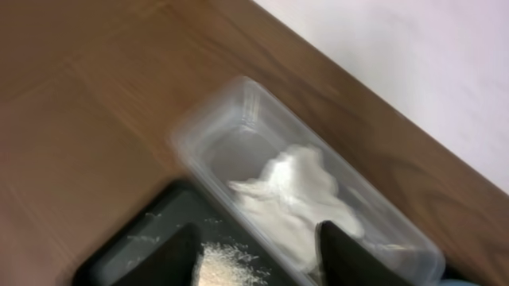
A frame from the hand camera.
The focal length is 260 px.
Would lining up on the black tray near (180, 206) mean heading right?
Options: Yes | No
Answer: No
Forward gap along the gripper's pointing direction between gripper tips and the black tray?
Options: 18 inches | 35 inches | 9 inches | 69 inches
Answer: 9 inches
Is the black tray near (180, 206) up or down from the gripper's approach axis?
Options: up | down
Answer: down
